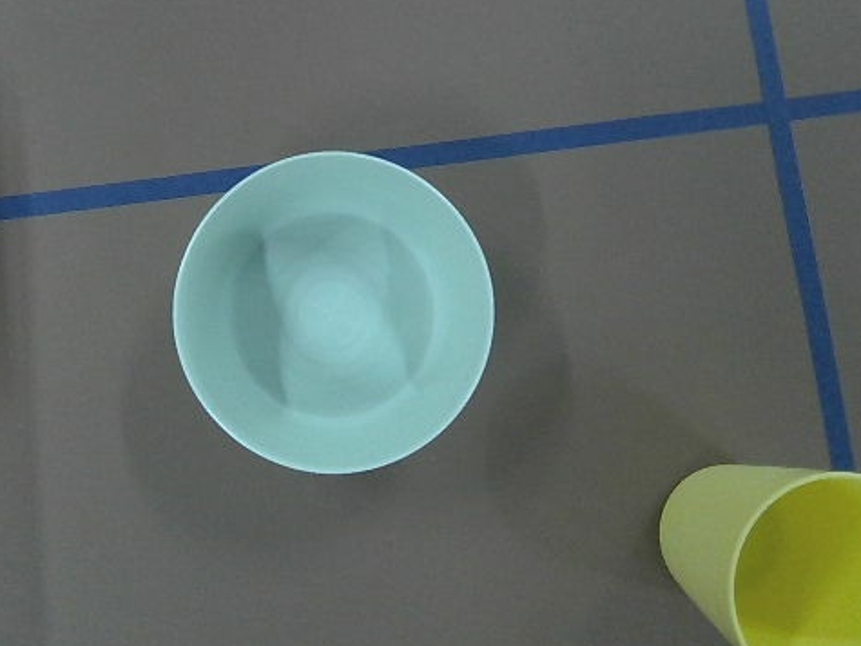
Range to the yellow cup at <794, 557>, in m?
Around 0.335 metres
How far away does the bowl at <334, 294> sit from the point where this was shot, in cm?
Around 35.2 centimetres
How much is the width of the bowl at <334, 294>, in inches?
Around 4.6 inches
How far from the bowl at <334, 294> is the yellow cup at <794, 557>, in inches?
Around 8.3 inches
